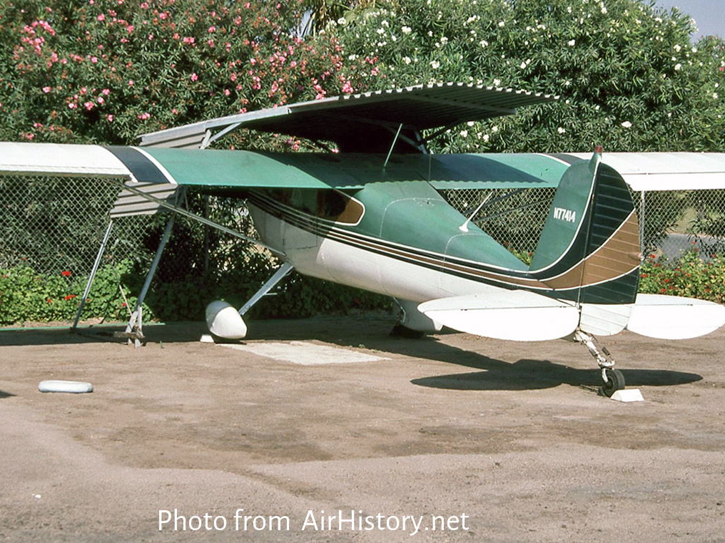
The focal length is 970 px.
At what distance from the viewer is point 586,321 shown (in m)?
9.25

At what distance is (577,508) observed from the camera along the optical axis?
19.2 feet

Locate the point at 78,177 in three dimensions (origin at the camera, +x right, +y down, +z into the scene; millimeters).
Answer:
(-3406, -1135, 11532)

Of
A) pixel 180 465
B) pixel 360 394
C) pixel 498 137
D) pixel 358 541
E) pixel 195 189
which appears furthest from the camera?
pixel 498 137

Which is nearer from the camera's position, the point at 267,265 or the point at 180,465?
the point at 180,465

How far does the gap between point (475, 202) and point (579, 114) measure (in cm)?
280

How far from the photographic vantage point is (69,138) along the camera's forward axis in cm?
1493

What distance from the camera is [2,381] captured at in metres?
9.66

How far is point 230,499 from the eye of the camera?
5784mm

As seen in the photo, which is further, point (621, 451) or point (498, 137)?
point (498, 137)

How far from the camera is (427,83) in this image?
18810 millimetres

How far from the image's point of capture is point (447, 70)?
62.1 ft

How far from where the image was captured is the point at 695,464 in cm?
701

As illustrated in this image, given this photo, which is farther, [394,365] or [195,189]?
[195,189]

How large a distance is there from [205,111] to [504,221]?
6.40 meters

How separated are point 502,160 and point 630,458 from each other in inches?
320

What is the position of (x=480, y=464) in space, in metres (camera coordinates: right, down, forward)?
(0.82, 1.34, 6.84)

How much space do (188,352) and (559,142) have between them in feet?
32.3

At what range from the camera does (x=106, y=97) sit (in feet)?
49.5

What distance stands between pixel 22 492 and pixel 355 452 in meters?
2.43

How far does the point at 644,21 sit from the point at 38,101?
39.2 feet

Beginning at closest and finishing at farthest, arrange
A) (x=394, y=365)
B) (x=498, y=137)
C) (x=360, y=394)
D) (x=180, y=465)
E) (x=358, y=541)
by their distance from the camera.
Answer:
1. (x=358, y=541)
2. (x=180, y=465)
3. (x=360, y=394)
4. (x=394, y=365)
5. (x=498, y=137)

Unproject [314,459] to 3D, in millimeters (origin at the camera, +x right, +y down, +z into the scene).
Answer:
(-343, 1337, 6928)
